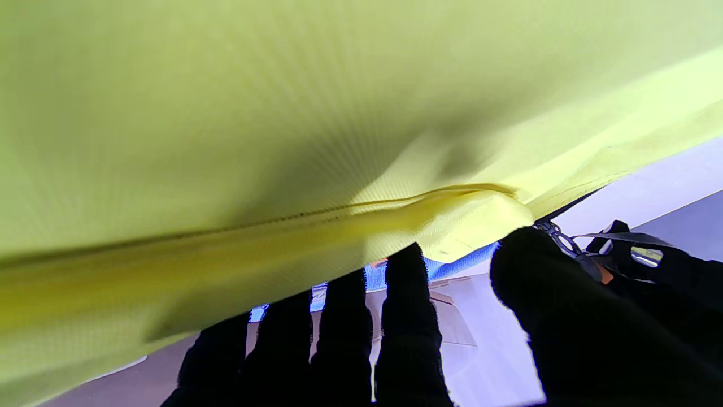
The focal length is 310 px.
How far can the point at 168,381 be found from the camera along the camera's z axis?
0.389 meters

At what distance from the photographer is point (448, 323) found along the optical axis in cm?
67.4

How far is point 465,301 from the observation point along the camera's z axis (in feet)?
2.435

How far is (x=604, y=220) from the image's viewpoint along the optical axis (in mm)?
486

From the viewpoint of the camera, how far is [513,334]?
0.733m

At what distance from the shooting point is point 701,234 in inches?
28.03

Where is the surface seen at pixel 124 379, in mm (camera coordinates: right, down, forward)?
(-275, 218, 375)

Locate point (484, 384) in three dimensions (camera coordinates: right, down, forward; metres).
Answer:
(0.278, 0.370, 0.623)

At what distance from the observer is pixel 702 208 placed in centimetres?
71.2

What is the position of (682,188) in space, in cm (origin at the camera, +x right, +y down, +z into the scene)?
(49.8, -2.1, 45.1)

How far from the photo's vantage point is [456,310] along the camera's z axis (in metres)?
0.711

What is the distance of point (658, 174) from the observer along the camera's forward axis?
13.67 inches
